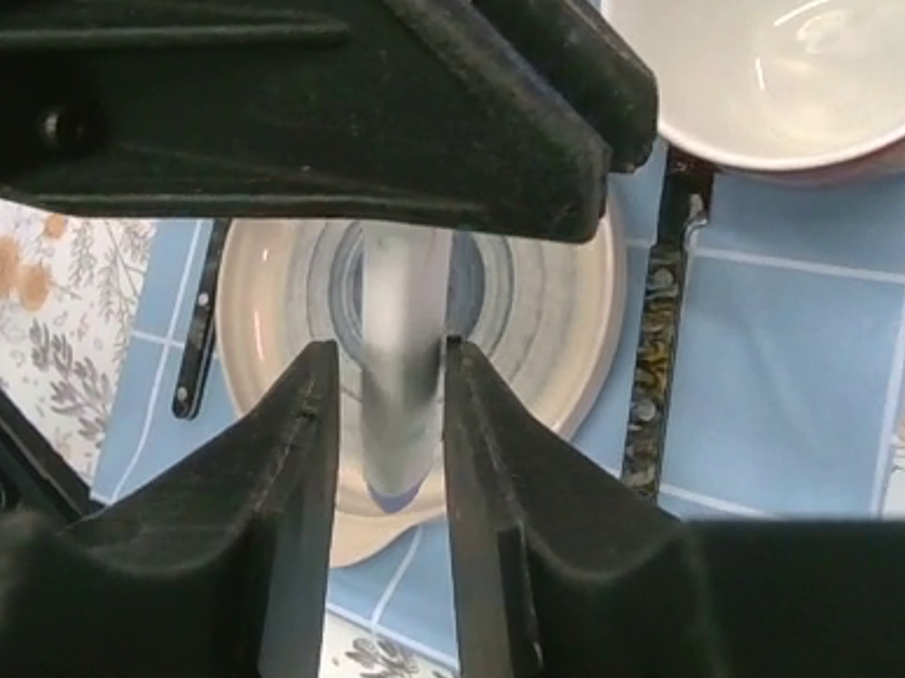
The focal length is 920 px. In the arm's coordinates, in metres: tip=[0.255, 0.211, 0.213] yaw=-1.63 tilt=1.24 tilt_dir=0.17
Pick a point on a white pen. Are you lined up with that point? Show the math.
White pen: pixel (408, 260)
Spot straight below the gripper: (392, 359)
Offset right in the image ~ 0.012 m
Offset up in the image ~ 0.012 m
Image right, in the arm's axes = (cos(yaw), sin(yaw)) = (cos(-1.63), sin(-1.63)) = (-0.059, -0.998)
Image up, in the arm's axes = (-sin(yaw), cos(yaw)) = (0.998, -0.059)
Move = offset right * image right + offset up * image up = 0.012 * (-0.059, -0.998) + 0.012 * (0.998, -0.059) = (0.011, -0.013) m
New position = tip + move = (0.255, 0.211) + (0.011, -0.013) = (0.266, 0.198) m
Distance to move = sqrt(0.011**2 + (-0.013)**2) = 0.017 m
Lined up (within 0.02 m)? 0.017 < 0.02, so yes
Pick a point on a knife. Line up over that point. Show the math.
Knife: pixel (199, 330)
Spot straight below the gripper: (392, 359)
Offset right in the image ~ -0.235 m
Offset up in the image ~ 0.064 m
Image right, in the arm's axes = (cos(yaw), sin(yaw)) = (cos(-1.63), sin(-1.63)) = (-0.059, -0.998)
Image up, in the arm's axes = (-sin(yaw), cos(yaw)) = (0.998, -0.059)
Move = offset right * image right + offset up * image up = -0.235 * (-0.059, -0.998) + 0.064 * (0.998, -0.059) = (0.078, 0.231) m
New position = tip + move = (0.255, 0.211) + (0.078, 0.231) = (0.333, 0.442) m
Distance to move = sqrt(0.078**2 + 0.231**2) = 0.244 m
Already lined up (within 0.02 m)? 0.244 >= 0.02, so no
